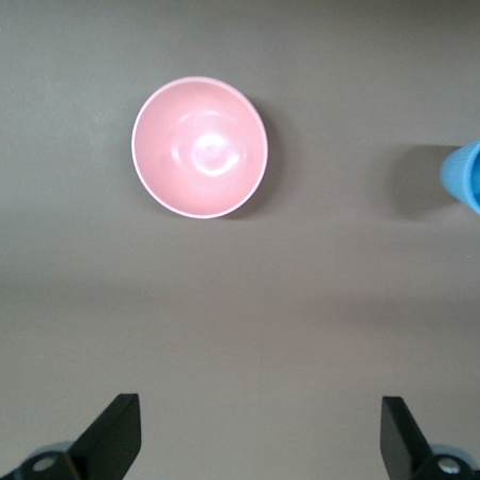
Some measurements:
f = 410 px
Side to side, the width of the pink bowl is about 5in.
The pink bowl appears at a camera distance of 17in.
